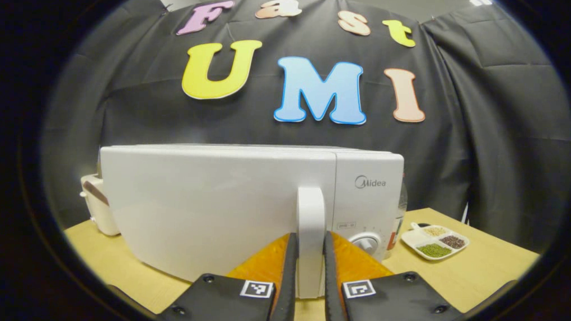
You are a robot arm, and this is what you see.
Can you tell how far the spot at (200,65) is from the camera? Answer in millimeters. Digits only.
601
How much distance separates the camera from the microwave oven at (220,201)? Answer in millimeters. Digits only.
167
Please verify whether the lens is less than 450 millimetres from the spot at (424,67). Return a boolean.
False
